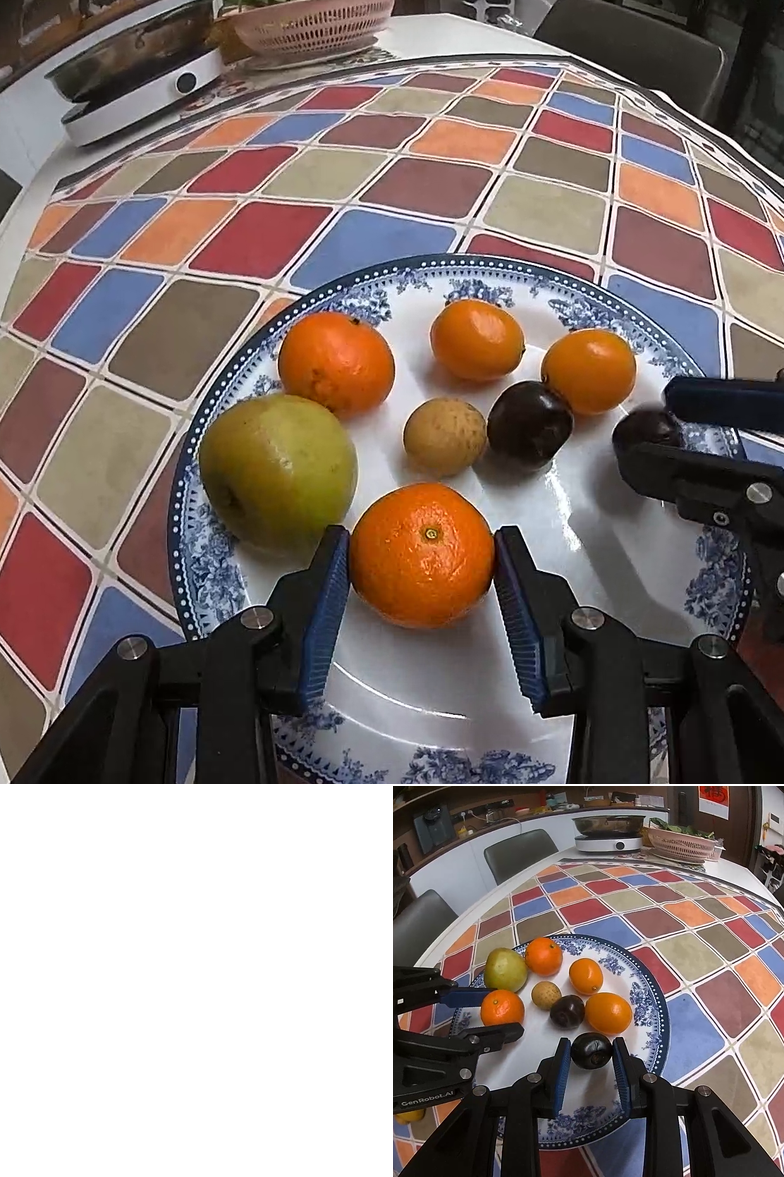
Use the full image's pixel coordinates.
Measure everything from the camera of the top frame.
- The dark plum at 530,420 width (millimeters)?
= 26
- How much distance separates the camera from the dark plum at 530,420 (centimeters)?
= 13.5
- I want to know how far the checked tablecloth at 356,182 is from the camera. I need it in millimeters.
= 243
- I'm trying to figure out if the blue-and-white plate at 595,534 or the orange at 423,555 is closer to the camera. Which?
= orange
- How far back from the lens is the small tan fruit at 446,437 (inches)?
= 5.3
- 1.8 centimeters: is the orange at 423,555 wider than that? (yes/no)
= Yes.
